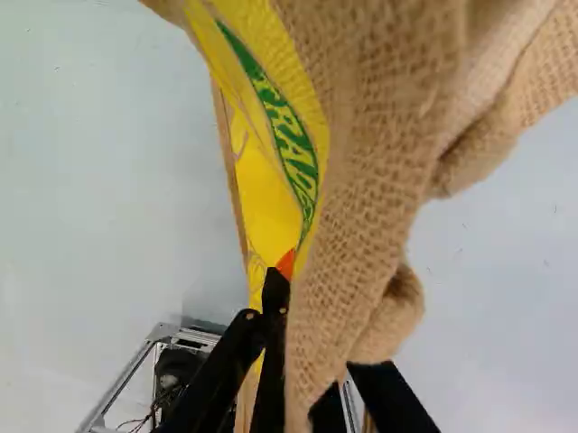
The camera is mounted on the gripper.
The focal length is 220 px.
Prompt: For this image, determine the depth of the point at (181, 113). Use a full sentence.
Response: Relative to the camera, the point at (181, 113) sits at a depth of 478mm.

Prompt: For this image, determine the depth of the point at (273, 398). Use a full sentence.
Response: Relative to the camera, the point at (273, 398) sits at a depth of 86mm.

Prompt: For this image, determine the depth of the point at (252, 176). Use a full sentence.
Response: Relative to the camera, the point at (252, 176) sits at a depth of 240mm.

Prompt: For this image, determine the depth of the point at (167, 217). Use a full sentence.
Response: Relative to the camera, the point at (167, 217) sits at a depth of 555mm.

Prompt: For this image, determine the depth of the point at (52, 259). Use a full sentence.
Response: Relative to the camera, the point at (52, 259) sits at a depth of 591mm.

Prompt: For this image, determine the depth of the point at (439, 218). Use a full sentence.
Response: Relative to the camera, the point at (439, 218) sits at a depth of 559mm.

